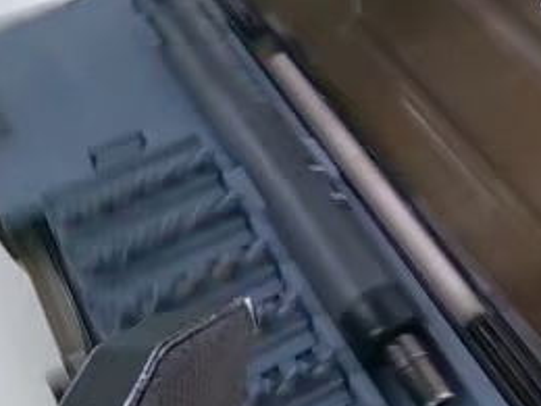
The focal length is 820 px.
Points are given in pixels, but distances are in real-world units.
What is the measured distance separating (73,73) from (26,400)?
96 millimetres

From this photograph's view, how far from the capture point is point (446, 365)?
6.70 inches

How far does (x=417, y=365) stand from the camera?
16.9 centimetres

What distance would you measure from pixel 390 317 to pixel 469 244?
31 mm

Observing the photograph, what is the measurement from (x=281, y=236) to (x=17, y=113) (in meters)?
0.094

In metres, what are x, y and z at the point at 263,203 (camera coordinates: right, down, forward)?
(-0.001, 0.000, 0.206)

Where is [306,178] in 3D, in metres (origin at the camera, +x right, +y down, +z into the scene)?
(0.009, -0.006, 0.206)

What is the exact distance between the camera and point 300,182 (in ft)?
0.674

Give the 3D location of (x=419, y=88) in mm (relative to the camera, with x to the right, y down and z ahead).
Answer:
(40, -31, 224)

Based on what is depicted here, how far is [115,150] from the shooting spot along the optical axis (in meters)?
0.229

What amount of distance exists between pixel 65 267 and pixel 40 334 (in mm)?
19

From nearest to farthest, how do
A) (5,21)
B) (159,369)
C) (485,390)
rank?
(159,369) → (485,390) → (5,21)

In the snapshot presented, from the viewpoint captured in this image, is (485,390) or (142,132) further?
(142,132)

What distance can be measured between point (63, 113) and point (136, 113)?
22mm

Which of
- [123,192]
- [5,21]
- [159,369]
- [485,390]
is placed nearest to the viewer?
[159,369]

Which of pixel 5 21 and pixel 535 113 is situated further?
pixel 5 21

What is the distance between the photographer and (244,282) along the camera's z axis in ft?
0.638

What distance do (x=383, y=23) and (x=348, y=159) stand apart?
0.159 feet

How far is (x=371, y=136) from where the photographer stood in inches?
8.65

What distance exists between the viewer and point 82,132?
23.7 centimetres

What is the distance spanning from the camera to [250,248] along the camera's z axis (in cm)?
19.9

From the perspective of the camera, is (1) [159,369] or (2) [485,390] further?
(2) [485,390]

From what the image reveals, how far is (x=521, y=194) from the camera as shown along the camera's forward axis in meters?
0.194
